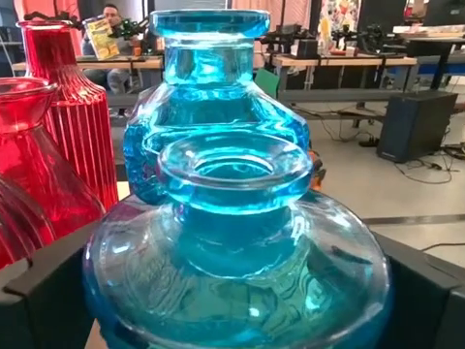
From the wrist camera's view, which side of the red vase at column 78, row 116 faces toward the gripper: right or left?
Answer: right
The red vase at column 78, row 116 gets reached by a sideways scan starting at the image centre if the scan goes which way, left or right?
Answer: left
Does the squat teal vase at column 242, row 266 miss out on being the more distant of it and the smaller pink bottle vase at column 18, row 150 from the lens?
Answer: yes
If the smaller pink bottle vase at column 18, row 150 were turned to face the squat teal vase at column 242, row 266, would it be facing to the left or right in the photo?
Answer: right
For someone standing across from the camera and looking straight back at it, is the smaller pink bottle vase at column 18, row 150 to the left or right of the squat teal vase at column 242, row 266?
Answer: right
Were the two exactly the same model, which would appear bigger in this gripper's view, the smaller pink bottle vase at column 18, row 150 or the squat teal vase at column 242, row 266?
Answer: the squat teal vase
